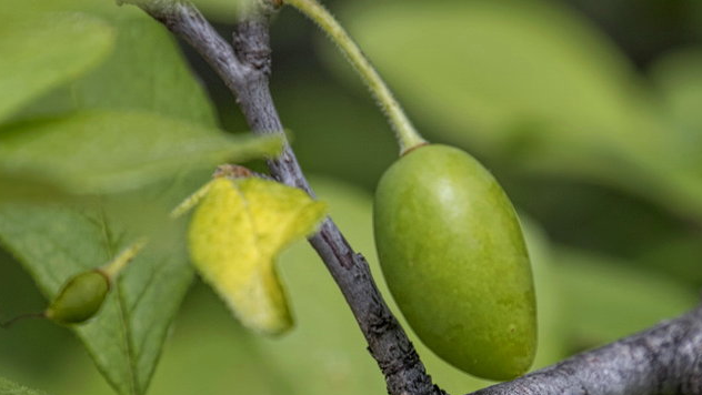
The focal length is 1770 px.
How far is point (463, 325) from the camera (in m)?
0.17
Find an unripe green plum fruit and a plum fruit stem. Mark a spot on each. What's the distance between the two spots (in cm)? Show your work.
Unripe green plum fruit: pixel (458, 262), depth ≈ 16.8 cm
Plum fruit stem: pixel (351, 57), depth ≈ 17.5 cm
Difference in the image plane ≈ 2.3 cm
Depth difference = 17.5 - 16.8 = 0.7 cm
Total distance = sqrt(difference in the image plane^2 + depth difference^2) = sqrt(2.3^2 + 0.7^2) = 2.4 cm
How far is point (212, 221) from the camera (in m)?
0.15
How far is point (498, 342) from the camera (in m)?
0.17
